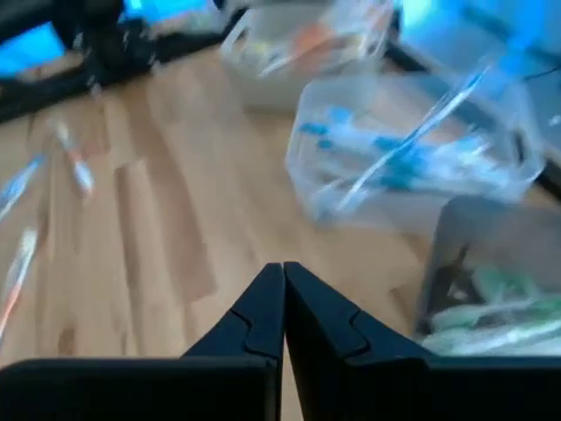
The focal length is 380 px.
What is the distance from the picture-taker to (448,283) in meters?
0.33

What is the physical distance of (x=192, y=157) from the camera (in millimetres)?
479

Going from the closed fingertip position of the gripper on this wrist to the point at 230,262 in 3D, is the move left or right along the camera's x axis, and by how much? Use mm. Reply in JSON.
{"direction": "left", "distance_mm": 52}

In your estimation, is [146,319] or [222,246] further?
[222,246]

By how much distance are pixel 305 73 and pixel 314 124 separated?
0.12 metres

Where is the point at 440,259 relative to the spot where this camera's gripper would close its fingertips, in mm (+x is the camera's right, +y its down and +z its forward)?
(132, 23, 222)

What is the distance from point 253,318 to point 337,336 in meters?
0.02

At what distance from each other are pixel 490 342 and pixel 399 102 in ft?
1.04

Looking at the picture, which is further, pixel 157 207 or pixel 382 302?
pixel 157 207

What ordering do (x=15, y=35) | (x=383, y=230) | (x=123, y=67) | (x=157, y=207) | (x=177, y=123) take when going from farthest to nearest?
(x=15, y=35)
(x=123, y=67)
(x=177, y=123)
(x=157, y=207)
(x=383, y=230)

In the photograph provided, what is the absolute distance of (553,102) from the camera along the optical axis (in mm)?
1638

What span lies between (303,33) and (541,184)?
1.043 feet

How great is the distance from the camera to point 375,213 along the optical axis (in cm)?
35.9

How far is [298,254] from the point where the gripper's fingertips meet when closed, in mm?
261

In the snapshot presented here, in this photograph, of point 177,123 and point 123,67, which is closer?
point 177,123

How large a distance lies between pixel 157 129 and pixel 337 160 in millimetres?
272

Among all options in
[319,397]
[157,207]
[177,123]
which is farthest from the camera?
[177,123]

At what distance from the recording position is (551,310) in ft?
0.86

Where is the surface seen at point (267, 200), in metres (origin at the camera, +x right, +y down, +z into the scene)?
(-0.016, -0.011, 0.417)

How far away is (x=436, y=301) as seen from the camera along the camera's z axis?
316mm

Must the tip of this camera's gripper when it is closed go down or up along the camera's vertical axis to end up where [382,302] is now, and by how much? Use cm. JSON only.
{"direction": "down", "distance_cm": 6.0}

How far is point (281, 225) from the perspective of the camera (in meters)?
0.39

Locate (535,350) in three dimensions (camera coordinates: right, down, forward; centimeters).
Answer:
(15.4, 8.5, 24.1)

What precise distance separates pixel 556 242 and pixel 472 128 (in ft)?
0.59

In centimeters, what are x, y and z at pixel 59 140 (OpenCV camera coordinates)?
(-33.3, -10.5, 54.4)

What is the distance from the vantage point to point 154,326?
1.118 ft

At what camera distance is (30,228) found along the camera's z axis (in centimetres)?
43.9
